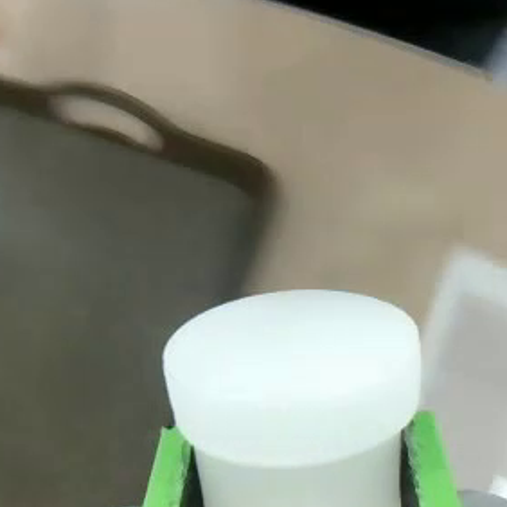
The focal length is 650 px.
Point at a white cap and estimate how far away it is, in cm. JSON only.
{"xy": [293, 378], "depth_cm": 12.0}
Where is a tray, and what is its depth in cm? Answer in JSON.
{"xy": [62, 241], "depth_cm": 46.0}
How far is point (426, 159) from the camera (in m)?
0.441
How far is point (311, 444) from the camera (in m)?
0.120
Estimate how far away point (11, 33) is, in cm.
47.2
